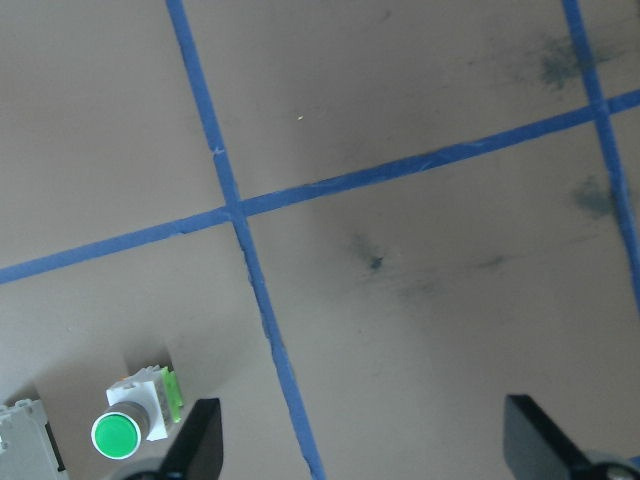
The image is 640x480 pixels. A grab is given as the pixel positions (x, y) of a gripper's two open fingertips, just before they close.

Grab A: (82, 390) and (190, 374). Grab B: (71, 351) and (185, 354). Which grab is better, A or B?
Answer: A

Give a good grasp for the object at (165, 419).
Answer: [[86, 406], [200, 411]]

